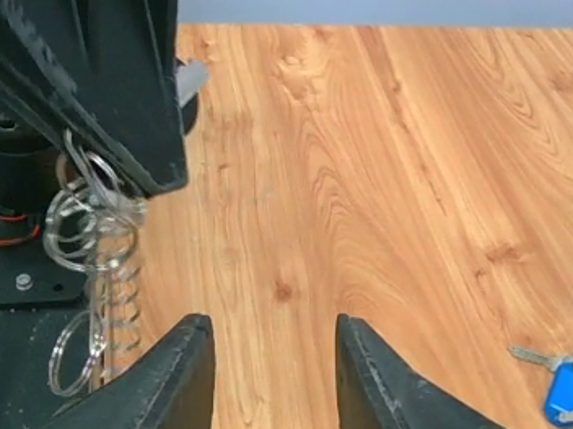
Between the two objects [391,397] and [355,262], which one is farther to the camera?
[355,262]

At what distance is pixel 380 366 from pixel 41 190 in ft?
1.26

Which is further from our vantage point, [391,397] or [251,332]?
[251,332]

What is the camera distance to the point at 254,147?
1.855 feet

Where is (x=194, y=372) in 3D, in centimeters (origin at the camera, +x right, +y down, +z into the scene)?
(-1.6, 2.7, 11.9)

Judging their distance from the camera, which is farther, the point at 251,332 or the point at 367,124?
the point at 367,124

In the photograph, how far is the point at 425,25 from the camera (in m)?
0.78

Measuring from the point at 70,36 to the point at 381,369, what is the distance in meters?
0.09

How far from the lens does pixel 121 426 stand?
0.280 ft

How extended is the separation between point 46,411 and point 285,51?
41.7cm

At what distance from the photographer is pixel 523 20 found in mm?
799

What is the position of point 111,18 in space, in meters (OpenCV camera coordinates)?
(-0.038, -0.042, 0.152)

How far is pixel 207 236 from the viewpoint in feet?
1.60

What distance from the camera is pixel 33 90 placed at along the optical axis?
14.2 cm

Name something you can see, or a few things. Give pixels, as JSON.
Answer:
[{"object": "keyring", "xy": [88, 239]}]

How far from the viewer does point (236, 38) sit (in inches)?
26.76

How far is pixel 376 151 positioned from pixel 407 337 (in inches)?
7.33

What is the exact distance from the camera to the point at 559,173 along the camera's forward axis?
0.58m
